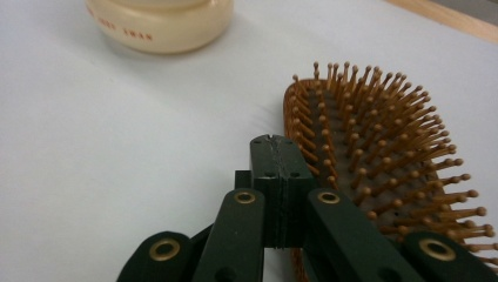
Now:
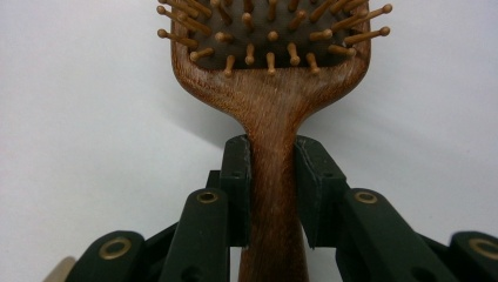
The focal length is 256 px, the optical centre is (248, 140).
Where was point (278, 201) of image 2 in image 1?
moved
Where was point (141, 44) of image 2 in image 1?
[195, 178]
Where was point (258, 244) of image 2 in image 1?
moved
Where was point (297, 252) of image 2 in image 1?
on the gripper
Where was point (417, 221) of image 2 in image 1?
out of view
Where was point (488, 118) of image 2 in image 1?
out of view
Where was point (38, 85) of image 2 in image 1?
[55, 223]
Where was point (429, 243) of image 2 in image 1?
on the gripper
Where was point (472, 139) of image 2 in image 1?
out of view
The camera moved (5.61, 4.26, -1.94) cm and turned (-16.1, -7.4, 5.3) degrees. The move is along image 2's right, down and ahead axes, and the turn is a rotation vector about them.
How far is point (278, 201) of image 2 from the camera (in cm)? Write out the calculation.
In image 1: it moved, so can't triangulate
Depth by eye: about 8.6 cm
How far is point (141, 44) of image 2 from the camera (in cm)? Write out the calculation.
In image 1: (195, 178)
Lens distortion: small
Without the rotation = (195, 178) rotated by (16.1, 7.4, -5.3) degrees = (229, 109)
Parallax in x = 229 - 141 = 88 px
Pixels from centre = 229 - 248 = -19 px
Depth = (focal length * move right - pixels from centre * move ahead) / parallax = (256 * 5.61 - (-19) * (-1.94)) / 88 = (1436.16 - 36.86) / 88 = 1399.3 / 88 = 15.9 cm
